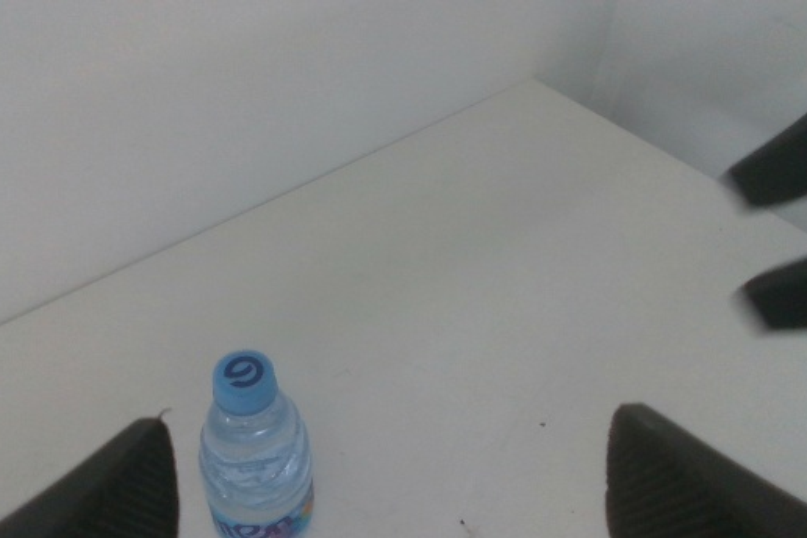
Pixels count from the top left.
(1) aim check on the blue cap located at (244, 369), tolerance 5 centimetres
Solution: No.
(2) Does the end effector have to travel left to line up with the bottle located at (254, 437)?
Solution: Yes.
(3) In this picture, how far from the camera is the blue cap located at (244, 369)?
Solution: 35.5 centimetres.
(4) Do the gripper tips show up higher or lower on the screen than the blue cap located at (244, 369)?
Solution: Lower.
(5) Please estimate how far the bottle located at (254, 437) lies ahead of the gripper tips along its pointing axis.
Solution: 21.7 centimetres.
